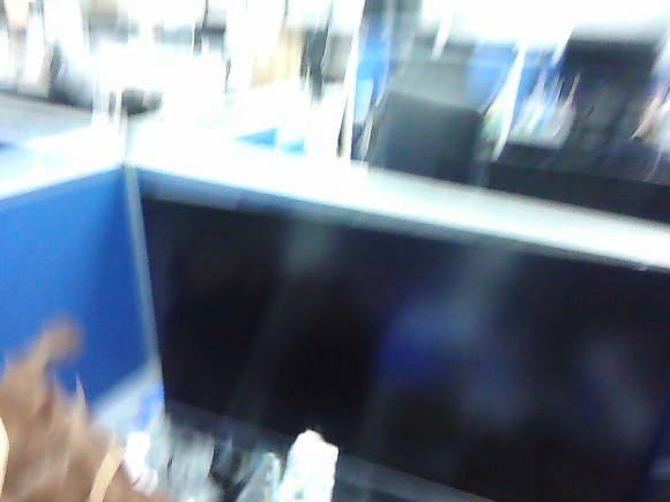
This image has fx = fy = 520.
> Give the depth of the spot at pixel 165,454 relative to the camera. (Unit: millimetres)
approx. 885 mm
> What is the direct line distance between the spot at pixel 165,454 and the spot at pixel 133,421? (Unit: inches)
approx. 4.4 in
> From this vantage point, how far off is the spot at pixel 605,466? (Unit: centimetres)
approx. 57.0 cm
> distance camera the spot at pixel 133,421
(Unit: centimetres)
approx. 95.6 cm
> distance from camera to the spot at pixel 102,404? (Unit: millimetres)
approx. 976 mm
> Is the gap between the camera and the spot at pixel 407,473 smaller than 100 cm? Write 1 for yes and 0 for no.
1
